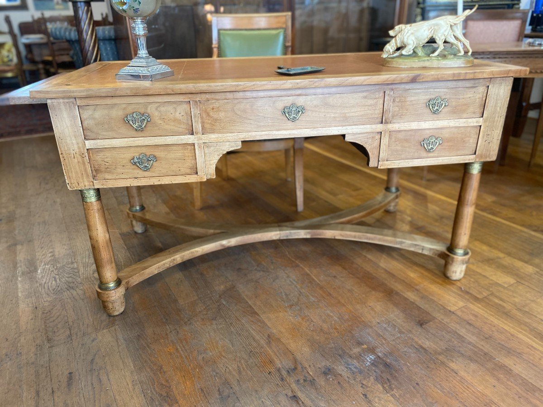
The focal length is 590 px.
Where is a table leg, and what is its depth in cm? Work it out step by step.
Pixel: (102, 253)
Opposite edges: (88, 189), (116, 314)
Size in pixels = √((116 − 88)² + (314 − 189)²) = 128 px
Real size ≈ 42.3 cm
Depth = focal length × real size / size in pixels = 590 × 42.3 / 128 = 195.0 cm
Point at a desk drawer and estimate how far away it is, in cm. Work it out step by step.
Pixel: (291, 115)
Opposite edges: (200, 117), (382, 107)
Size in pixels = √((382 − 200)² + (117 − 107)²) = 182 px
Real size ≈ 55.9 cm
Depth = focal length × real size / size in pixels = 590 × 55.9 / 182 = 181.2 cm
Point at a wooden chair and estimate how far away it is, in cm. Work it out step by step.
Pixel: (257, 45)
Opposite edges: (247, 14), (299, 211)
Size in pixels = √((299 − 247)² + (211 − 14)²) = 204 px
Real size ≈ 92.9 cm
Depth = focal length × real size / size in pixels = 590 × 92.9 / 204 = 268.7 cm
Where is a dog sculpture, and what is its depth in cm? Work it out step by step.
Pixel: (426, 32)
Opposite edges: (384, 46), (475, 8)
Size in pixels = √((475 − 384)² + (46 − 8)²) = 99 px
Real size ≈ 31.8 cm
Depth = focal length × real size / size in pixels = 590 × 31.8 / 99 = 189.5 cm
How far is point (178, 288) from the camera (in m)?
2.182
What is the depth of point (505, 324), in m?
1.945
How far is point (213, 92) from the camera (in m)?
1.745
